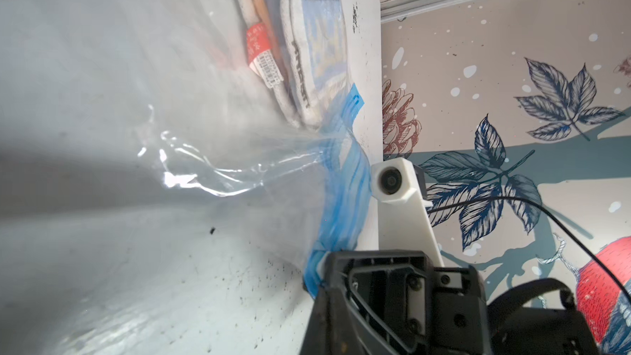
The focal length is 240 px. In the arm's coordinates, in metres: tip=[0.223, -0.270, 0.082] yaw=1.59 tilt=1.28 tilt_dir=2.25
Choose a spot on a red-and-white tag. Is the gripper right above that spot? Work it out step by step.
Red-and-white tag: pixel (260, 56)
Where the gripper would land: (200, 280)
Error right in the image ≈ 0.025 m
Error up in the image ≈ 0.128 m
Image right, in the arm's axes = (cos(yaw), sin(yaw)) = (cos(1.59), sin(1.59)) = (-0.019, 1.000)
Image up, in the arm's axes = (-sin(yaw), cos(yaw)) = (-1.000, -0.019)
Move = error right * image right + error up * image up = 0.025 * (-0.019, 1.000) + 0.128 * (-1.000, -0.019) = (-0.128, 0.023) m
Target = tip + move = (0.223, -0.270) + (-0.128, 0.023) = (0.095, -0.247) m
Length of the move = sqrt((-0.128)^2 + 0.023^2) = 0.130 m
Lined up (within 0.02 m)? 0.130 >= 0.02, so no
